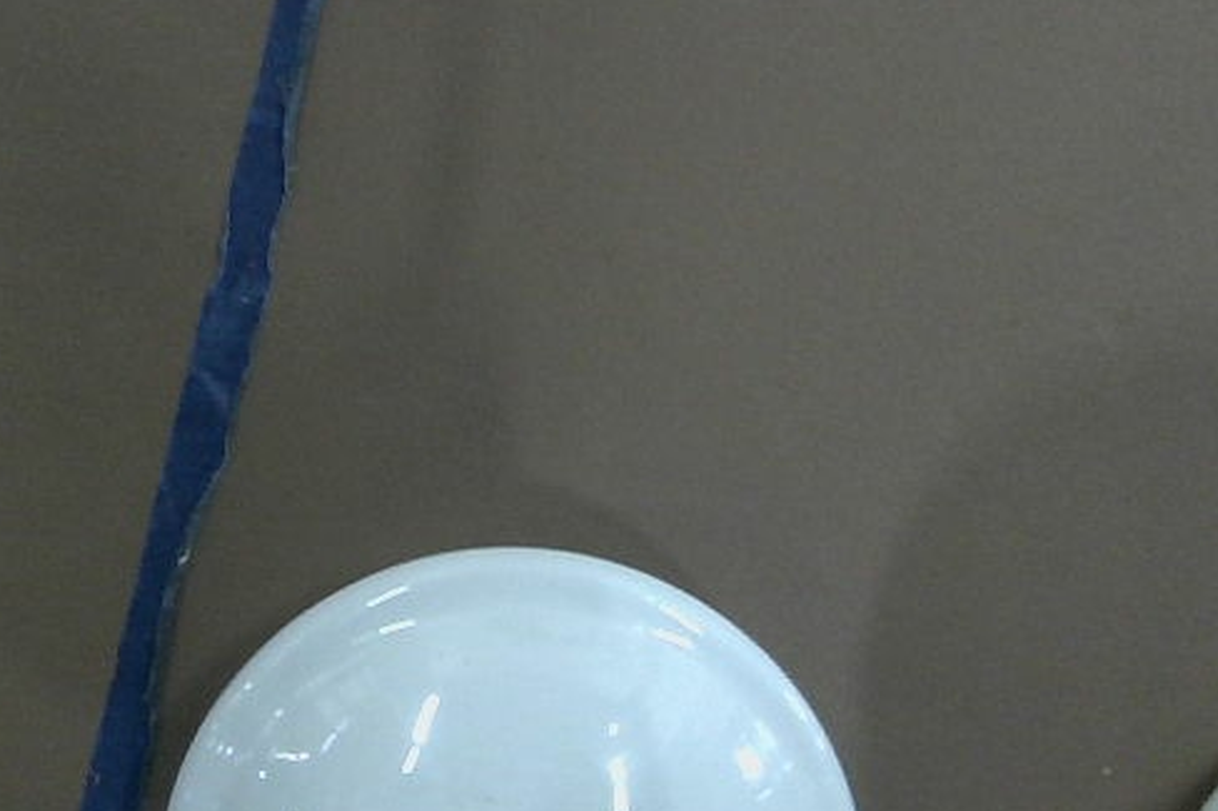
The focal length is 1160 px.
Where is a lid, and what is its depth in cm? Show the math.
Pixel: (515, 764)
Edges: (183, 767), (839, 767)
Apparent span = 839 - 183 = 656 px
Real span ≈ 10.0 cm
Depth = focal length * real span / apparent span = 1160 * 10.0 / 656 = 17.7 cm
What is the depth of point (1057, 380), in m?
0.188
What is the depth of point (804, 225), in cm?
18.5
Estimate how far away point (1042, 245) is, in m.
0.186
